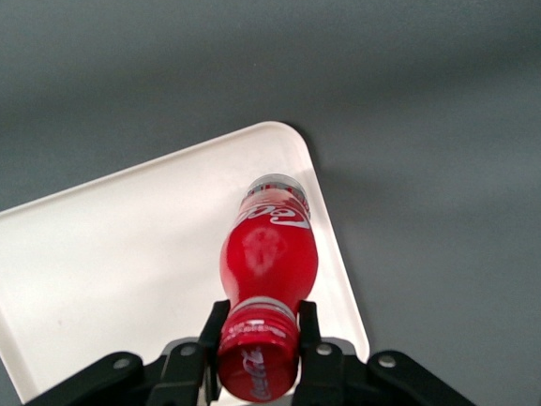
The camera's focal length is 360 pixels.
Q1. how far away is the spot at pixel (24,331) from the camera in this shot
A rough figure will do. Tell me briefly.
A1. That's 38 centimeters.

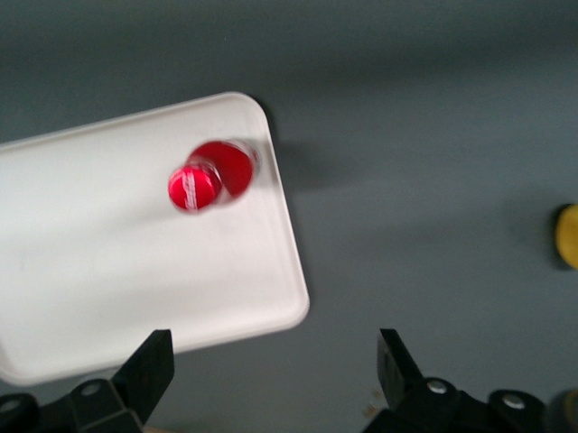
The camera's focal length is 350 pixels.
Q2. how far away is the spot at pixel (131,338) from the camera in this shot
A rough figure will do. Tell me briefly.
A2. That's 40 centimeters.

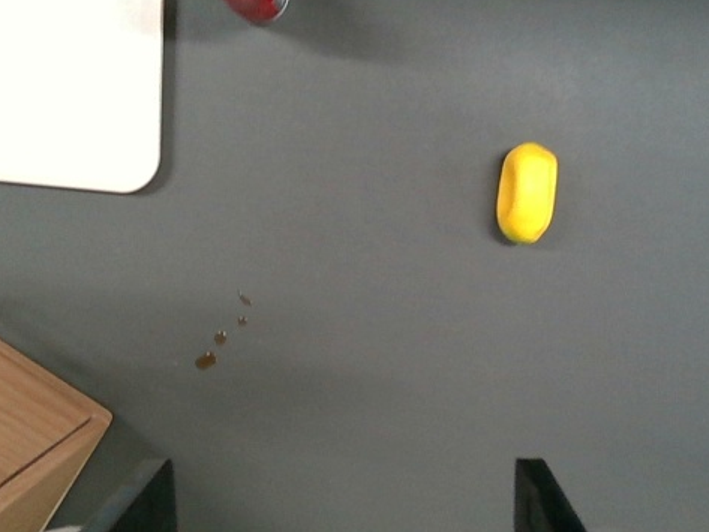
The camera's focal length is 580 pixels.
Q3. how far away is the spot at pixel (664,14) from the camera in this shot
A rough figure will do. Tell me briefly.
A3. That's 47 centimeters.

